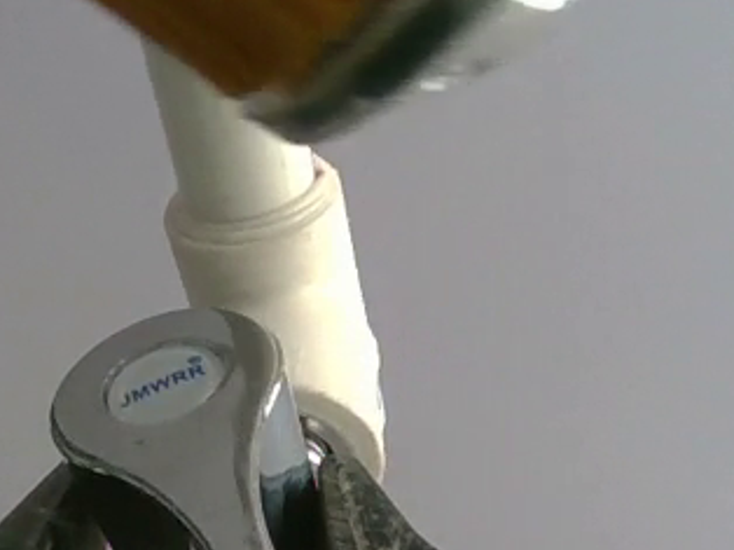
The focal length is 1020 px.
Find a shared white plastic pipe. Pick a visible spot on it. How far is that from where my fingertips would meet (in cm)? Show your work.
Where the fingertips would meet: at (210, 474), depth ≈ 14.9 cm
Shared white plastic pipe: at (258, 225), depth ≈ 17.5 cm
Forward = object depth - fingertip depth = 17.5 - 14.9 = 2.6 cm
Right of the fingertips ≈ 0.7 cm
Down from the fingertips ≈ -4.0 cm
Distance = sqrt(forward^2 + right^2 + down^2) = sqrt(2.6^2 + 0.7^2 + (-4.0)^2) = 4.8 cm
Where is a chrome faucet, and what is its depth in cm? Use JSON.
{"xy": [176, 420], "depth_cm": 11.8}
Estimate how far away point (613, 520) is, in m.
0.644
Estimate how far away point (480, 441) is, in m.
0.624
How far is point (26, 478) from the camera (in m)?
0.656
